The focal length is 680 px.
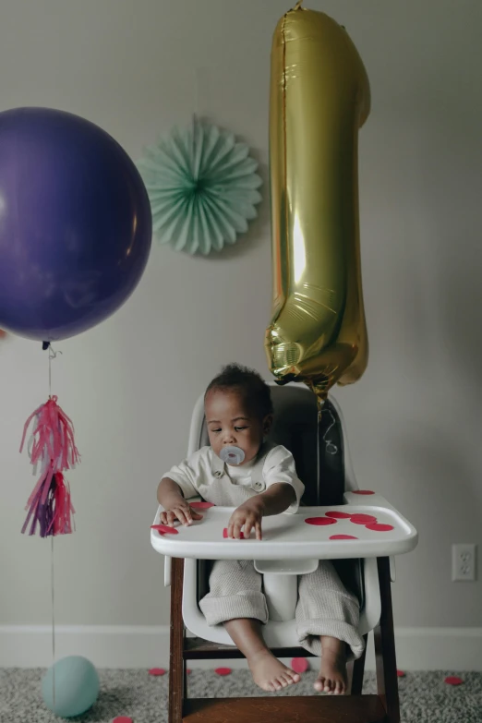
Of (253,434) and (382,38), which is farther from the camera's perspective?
(382,38)

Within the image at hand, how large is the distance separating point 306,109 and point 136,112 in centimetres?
79

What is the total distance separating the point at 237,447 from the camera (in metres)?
1.43

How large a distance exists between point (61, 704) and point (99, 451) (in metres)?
0.63

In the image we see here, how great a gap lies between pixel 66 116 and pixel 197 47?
76cm

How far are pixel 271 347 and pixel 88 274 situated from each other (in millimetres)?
352

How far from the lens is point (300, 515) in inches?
50.6

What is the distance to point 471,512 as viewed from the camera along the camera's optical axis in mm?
1888

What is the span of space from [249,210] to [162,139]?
1.02 ft

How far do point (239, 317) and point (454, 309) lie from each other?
1.94ft

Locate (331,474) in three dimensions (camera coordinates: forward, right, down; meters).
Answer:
(1.50, 0.20, 0.25)

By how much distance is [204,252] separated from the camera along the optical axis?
1867 mm

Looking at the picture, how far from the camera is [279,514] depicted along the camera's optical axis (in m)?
1.29

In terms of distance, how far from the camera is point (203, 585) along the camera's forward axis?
1.33 m

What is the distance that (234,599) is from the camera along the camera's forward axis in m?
1.23

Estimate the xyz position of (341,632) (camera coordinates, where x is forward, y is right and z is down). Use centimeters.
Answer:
(118, 17, 47)

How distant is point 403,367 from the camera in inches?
74.0

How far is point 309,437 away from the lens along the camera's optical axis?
153 cm

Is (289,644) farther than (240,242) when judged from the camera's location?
No

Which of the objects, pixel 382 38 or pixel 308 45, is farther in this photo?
pixel 382 38

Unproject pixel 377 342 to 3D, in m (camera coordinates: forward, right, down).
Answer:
(1.88, 0.38, -0.05)
